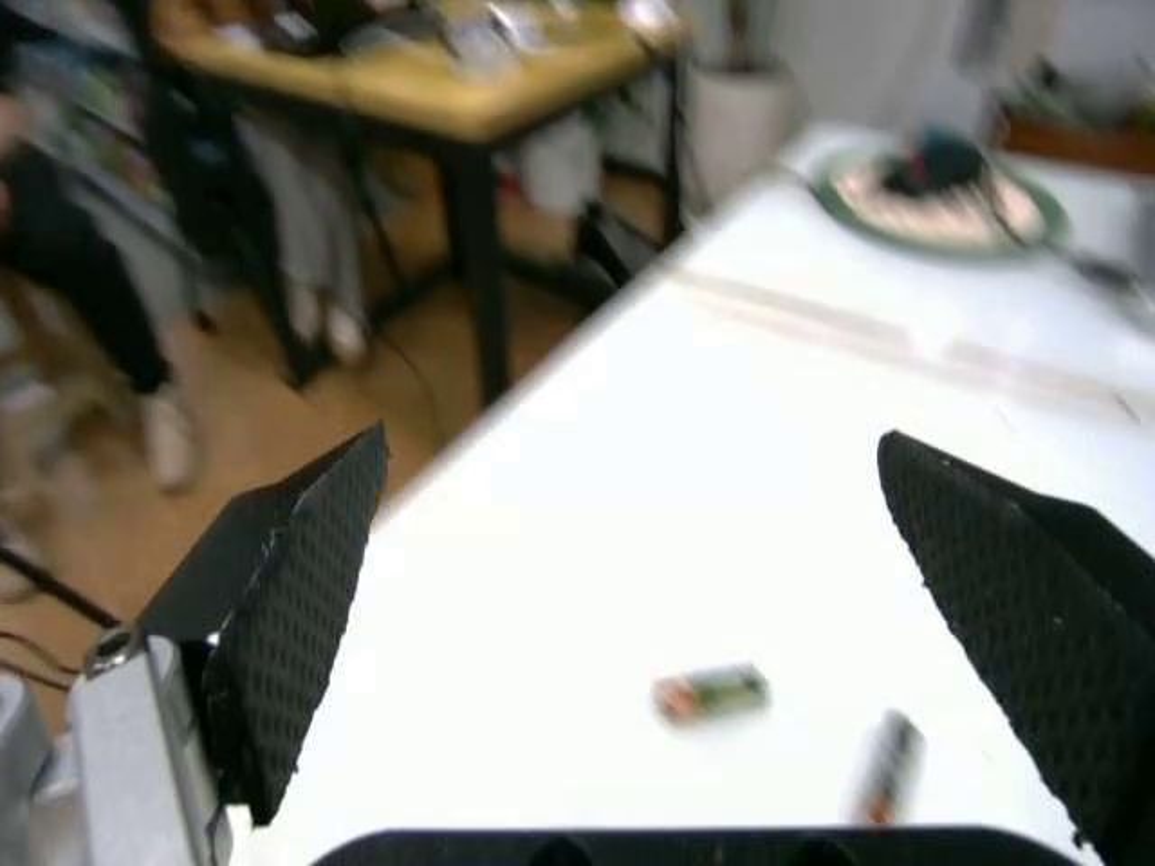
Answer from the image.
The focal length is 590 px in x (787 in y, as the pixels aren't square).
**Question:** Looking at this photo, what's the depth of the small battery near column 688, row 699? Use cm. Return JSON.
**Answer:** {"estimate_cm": 25.5}

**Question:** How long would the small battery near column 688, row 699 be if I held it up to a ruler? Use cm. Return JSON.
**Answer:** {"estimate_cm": 4.9}

